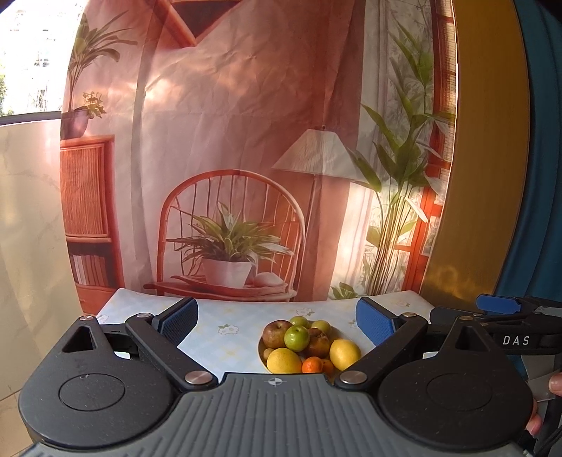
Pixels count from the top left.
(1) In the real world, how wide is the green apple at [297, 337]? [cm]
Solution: Roughly 4.4 cm.
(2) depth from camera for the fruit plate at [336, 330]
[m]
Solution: I'd say 0.524 m.
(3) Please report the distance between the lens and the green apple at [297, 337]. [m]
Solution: I'd estimate 0.423 m.
